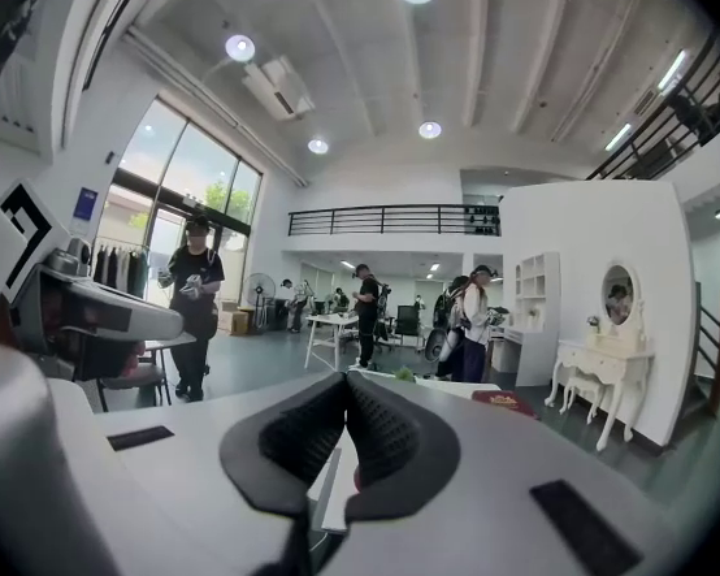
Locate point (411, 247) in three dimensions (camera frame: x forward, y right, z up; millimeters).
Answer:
(4827, 1304, 1005)

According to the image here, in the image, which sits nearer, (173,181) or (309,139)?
(173,181)

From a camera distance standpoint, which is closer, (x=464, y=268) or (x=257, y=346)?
(x=257, y=346)

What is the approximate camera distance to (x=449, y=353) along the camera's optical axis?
2.409m

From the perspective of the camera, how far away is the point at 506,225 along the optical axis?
148.09 inches

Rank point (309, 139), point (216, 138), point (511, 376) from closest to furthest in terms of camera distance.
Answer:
point (511, 376) → point (216, 138) → point (309, 139)

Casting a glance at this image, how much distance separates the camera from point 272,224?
16.515 ft

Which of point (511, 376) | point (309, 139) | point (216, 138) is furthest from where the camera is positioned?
point (309, 139)

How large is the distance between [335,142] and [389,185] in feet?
7.075

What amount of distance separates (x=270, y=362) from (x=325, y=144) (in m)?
5.088

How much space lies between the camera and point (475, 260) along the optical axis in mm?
4575

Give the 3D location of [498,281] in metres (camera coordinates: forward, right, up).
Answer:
(4.825, 3.798, 0.126)

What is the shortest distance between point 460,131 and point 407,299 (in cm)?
528.7

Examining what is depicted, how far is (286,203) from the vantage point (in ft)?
17.809

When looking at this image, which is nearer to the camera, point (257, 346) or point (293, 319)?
point (257, 346)

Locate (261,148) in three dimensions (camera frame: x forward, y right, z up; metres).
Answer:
(4.025, -2.527, 3.590)

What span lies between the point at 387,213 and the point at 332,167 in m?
2.414

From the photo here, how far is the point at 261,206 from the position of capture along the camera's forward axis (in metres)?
4.620

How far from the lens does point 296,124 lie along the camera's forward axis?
418.2cm

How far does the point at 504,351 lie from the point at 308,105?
636.1cm

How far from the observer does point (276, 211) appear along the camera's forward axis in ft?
16.794

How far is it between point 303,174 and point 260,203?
1.946 meters

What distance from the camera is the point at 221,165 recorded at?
140.14 inches
